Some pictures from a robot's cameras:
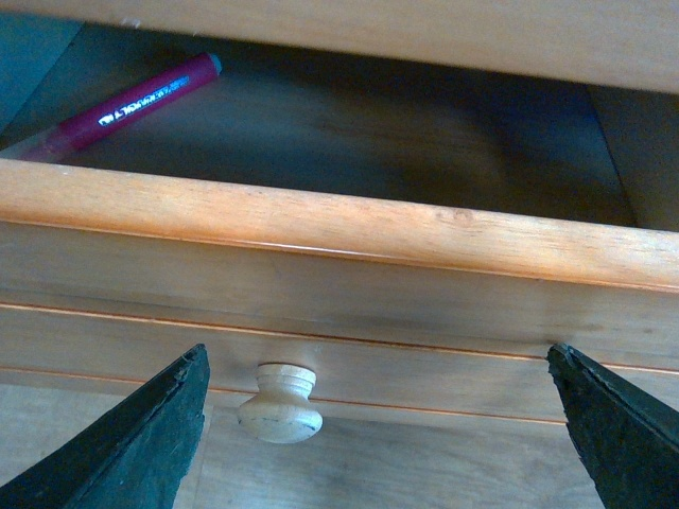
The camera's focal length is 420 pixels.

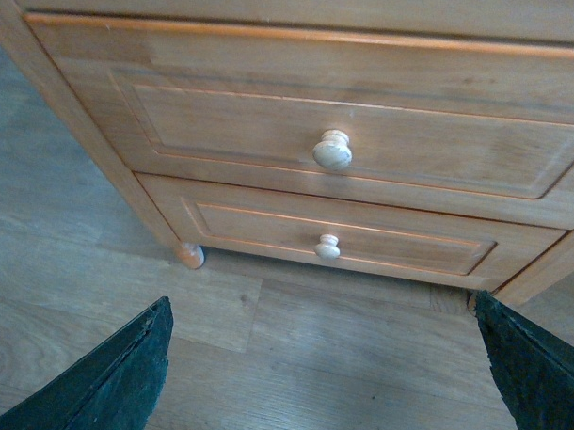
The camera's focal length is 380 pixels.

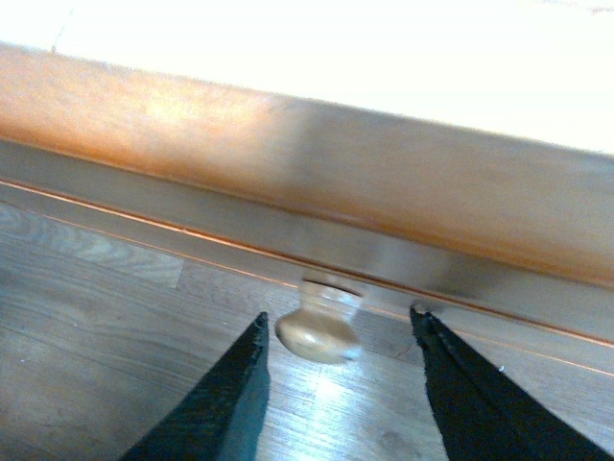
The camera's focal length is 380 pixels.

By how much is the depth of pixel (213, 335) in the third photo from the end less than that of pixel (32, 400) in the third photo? 14.8 in.
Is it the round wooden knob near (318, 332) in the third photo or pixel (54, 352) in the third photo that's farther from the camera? Pixel (54, 352) in the third photo.
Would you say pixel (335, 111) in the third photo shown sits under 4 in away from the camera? Yes.
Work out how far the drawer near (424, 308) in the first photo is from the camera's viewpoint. 3.2 in.
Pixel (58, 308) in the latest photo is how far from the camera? 19.7 in.
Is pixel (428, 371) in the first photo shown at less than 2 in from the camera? No.
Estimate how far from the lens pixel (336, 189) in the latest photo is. 2.4 in.
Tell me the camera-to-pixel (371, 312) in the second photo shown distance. 20.6 in.
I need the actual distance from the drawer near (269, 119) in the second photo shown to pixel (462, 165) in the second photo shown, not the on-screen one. 5.1 in.
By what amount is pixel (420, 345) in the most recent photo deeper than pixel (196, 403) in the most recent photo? 1.2 in.
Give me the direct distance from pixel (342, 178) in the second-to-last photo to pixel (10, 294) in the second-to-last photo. 22.9 in.
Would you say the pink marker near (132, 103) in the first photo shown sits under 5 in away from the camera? No.
